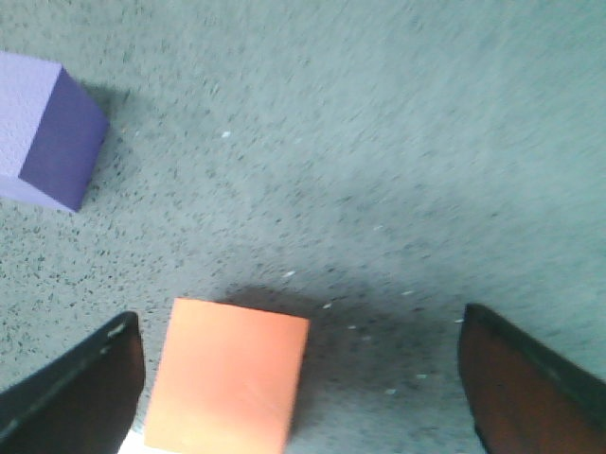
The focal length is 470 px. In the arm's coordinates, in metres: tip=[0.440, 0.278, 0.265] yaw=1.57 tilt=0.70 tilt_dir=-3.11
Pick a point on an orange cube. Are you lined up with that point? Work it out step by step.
Orange cube: pixel (223, 392)
Going straight down, the gripper lands at: (318, 363)
Error right in the image ≈ -0.038 m
Error up in the image ≈ -0.013 m
Image right, in the arm's axes = (cos(yaw), sin(yaw)) = (cos(1.57), sin(1.57)) = (0.001, 1.000)
Image up, in the arm's axes = (-sin(yaw), cos(yaw)) = (-1.000, 0.001)
Move = error right × image right + error up × image up = -0.038 × (0.001, 1.000) + (-0.013) × (-1.000, 0.001) = (0.013, -0.038) m
Goal = tip + move = (0.440, 0.278) + (0.013, -0.038) = (0.453, 0.240) m
Length of the move = √(0.013² + (-0.038)²) = 0.040 m
Lined up (within 0.02 m)? 0.040 ≥ 0.02, so no
